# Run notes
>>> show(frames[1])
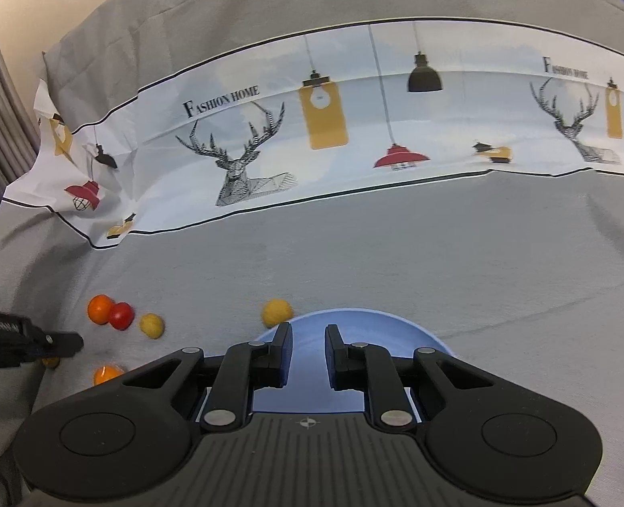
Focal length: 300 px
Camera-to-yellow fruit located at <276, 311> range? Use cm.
Roughly 26.4 cm.
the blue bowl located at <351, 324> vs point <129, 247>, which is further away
Farther: point <129, 247>
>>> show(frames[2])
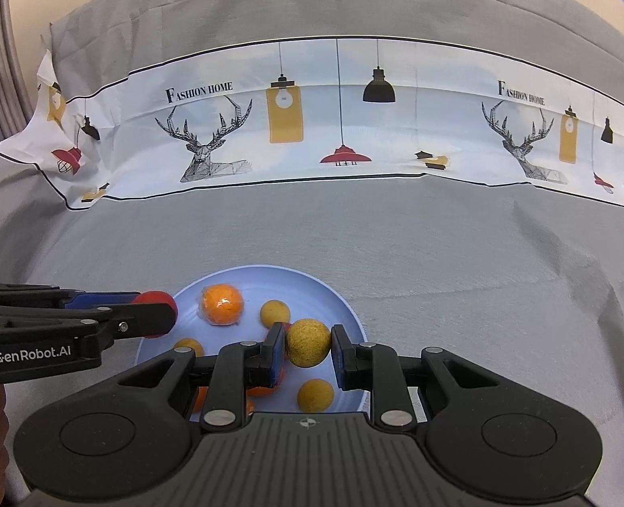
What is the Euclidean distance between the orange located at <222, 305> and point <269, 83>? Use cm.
They're about 40.4 cm apart.
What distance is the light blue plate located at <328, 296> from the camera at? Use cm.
Roughly 26.6 cm.
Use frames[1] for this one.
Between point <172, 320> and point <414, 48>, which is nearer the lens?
Point <172, 320> is closer to the camera.
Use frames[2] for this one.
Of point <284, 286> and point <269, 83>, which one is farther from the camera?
That would be point <269, 83>.
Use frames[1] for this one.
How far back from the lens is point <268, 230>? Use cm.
It's about 36.0 cm away.
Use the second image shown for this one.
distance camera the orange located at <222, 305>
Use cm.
Somewhere near 25.4 cm.
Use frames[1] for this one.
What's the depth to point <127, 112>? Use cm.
Depth: 42.0 cm.
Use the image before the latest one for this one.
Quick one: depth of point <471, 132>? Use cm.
Its depth is about 40.6 cm.
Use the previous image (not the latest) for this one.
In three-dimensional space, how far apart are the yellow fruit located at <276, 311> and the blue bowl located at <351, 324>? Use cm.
Somewhere around 7.0 cm.
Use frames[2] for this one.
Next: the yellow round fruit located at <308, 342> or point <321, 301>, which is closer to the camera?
That's the yellow round fruit located at <308, 342>.
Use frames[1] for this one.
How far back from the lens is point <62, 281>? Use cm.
Point <62, 281> sits about 35.0 cm away.
